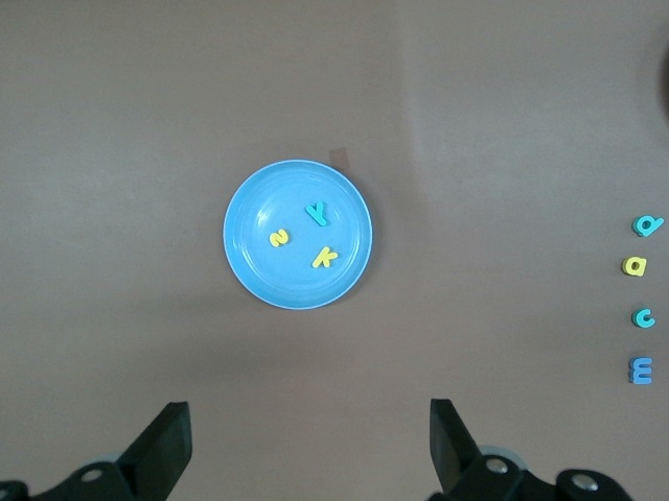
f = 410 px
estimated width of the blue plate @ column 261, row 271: 0.199 m
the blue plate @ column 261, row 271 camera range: 0.558 m
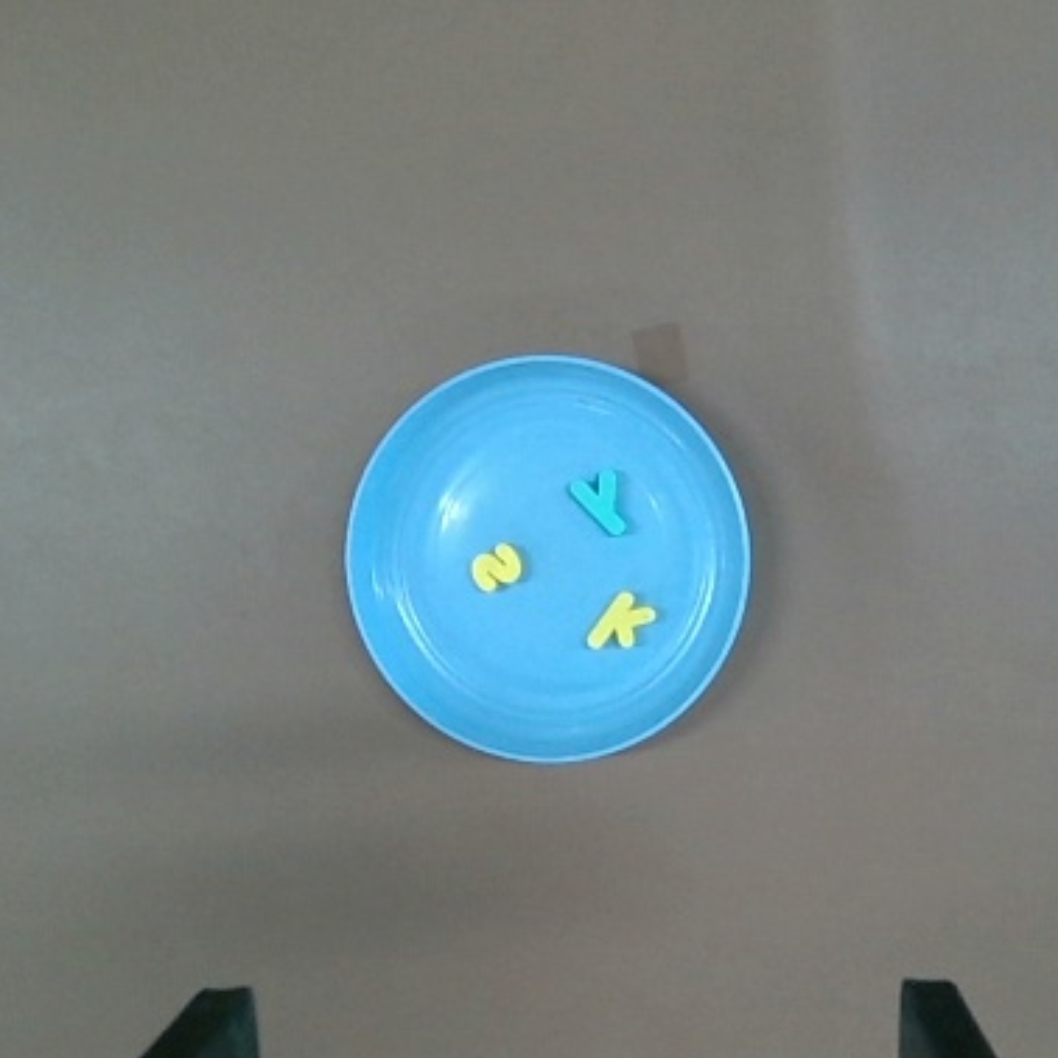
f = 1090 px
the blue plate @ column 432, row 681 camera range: 0.547 m
